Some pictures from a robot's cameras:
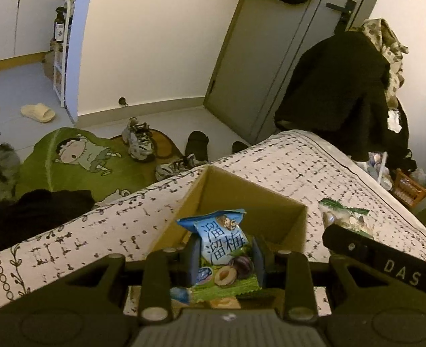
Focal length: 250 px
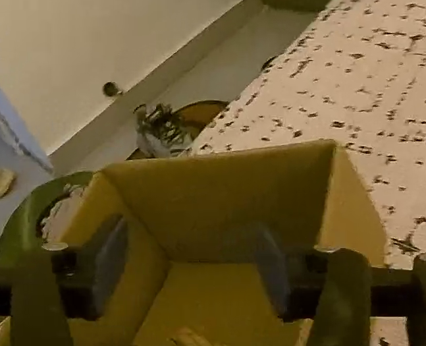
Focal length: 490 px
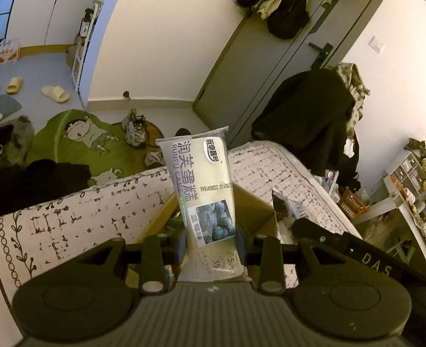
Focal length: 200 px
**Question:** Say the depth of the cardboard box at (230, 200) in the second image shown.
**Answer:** 11.1 inches.

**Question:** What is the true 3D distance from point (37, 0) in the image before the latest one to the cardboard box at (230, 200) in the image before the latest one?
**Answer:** 45.0 inches.

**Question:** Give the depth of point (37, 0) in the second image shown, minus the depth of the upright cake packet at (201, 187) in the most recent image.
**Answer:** 42.5 inches.

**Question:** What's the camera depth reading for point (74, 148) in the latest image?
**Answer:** 33.9 inches.

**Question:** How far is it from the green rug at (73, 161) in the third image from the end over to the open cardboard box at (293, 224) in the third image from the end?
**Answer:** 40.3 inches.

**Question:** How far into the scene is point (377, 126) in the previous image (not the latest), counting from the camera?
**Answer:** 14.5 inches.

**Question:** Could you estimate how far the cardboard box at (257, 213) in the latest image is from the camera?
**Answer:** 13.3 inches.

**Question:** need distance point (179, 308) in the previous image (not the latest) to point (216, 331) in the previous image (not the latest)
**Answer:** 1.4 inches.

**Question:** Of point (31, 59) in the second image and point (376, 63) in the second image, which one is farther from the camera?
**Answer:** Point (31, 59) in the second image.

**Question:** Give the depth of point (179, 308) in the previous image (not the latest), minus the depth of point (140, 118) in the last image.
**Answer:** -29.3 inches.

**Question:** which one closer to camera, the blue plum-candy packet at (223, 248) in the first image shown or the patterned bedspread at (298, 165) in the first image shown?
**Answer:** The blue plum-candy packet.

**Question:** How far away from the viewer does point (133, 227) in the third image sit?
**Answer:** 11.5 inches.

